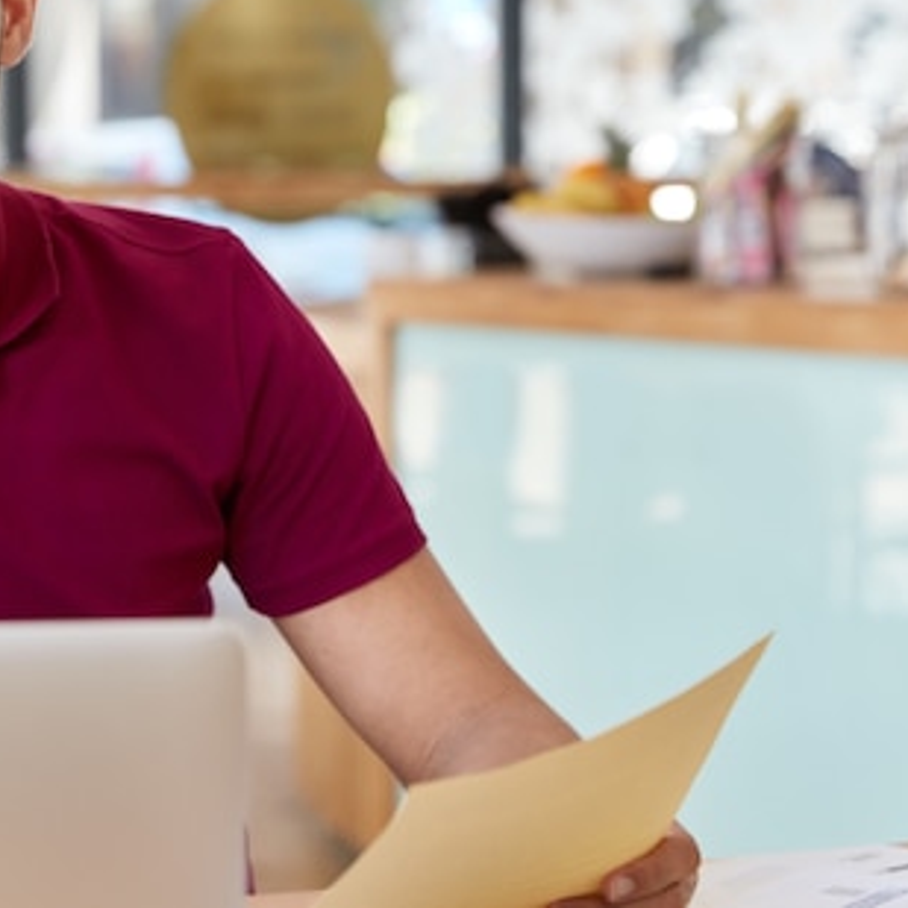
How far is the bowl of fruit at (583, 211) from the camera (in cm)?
379.1
